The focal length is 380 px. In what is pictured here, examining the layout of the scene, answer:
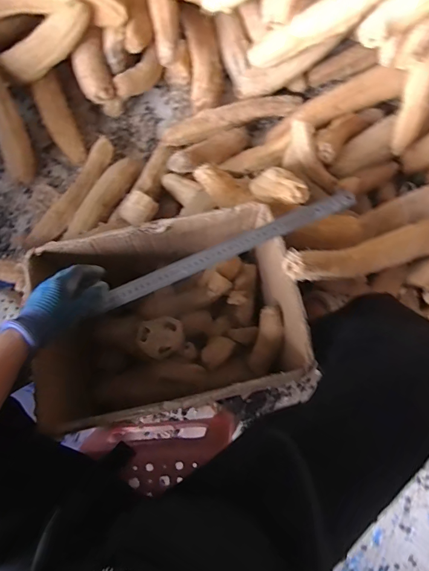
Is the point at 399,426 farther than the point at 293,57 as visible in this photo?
No

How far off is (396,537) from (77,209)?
1.002 m

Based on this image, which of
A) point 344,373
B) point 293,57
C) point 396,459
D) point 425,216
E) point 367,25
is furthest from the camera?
point 293,57

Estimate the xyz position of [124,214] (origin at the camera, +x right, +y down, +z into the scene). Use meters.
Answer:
(-0.200, -0.158, 0.855)

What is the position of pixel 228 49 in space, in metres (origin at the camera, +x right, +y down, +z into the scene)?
(0.037, -0.620, 1.010)

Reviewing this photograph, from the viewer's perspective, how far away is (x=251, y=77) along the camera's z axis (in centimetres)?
94.5

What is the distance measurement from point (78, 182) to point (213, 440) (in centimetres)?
65.4

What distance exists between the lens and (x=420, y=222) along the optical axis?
802 mm

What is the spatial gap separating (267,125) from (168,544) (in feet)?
3.127

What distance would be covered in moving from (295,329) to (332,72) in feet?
2.603

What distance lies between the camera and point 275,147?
36.22 inches

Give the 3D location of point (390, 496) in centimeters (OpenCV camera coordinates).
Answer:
(19.9, 23.9, 43.4)

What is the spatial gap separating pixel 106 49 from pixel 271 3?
391 millimetres

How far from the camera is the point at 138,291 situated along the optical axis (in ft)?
1.942

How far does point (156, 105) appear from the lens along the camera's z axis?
1.042 m

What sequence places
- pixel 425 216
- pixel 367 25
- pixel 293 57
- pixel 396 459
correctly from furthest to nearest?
pixel 293 57, pixel 425 216, pixel 367 25, pixel 396 459

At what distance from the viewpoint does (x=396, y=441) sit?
451mm

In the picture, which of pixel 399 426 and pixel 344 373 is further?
pixel 344 373

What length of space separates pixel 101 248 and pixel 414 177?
0.792 m

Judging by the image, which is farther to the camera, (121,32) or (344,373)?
(121,32)

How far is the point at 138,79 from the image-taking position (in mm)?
939

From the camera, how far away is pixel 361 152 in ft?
2.864

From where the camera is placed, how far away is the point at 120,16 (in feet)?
2.876
